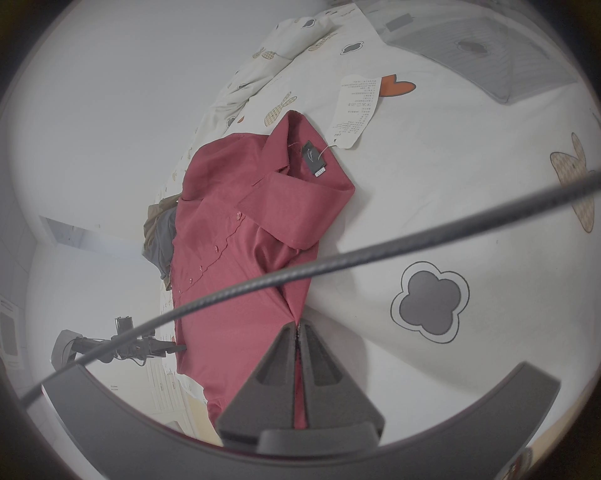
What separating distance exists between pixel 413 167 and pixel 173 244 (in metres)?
0.731

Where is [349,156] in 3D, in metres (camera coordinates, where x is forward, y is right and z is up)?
(0.130, 0.043, 0.074)

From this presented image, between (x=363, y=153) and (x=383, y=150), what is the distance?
0.67 inches

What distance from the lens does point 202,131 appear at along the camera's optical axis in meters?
0.519

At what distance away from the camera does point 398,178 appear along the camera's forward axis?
0.328ft

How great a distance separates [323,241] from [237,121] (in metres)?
0.543

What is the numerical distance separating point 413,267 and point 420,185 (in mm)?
54

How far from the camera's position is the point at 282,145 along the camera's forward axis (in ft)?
0.544

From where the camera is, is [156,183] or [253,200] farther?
[156,183]

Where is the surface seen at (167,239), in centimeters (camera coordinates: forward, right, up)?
(56.3, -55.6, 0.4)

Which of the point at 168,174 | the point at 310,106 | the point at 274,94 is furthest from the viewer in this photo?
the point at 168,174

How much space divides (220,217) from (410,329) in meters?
0.245

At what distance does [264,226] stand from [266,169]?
0.084 m

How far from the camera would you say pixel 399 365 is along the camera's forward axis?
2.92 inches

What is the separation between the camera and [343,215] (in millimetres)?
123

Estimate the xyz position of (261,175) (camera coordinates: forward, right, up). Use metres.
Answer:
(0.179, -0.045, 0.075)

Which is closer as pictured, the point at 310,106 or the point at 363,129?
the point at 363,129

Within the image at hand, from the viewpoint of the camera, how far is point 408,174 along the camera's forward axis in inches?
3.75

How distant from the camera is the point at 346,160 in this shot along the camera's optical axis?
13.1 cm

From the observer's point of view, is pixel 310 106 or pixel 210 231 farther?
pixel 210 231

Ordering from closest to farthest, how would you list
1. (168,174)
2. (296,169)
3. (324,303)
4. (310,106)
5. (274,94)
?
(324,303) < (296,169) < (310,106) < (274,94) < (168,174)

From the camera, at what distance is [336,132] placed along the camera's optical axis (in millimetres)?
142

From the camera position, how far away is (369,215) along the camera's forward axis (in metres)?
0.110
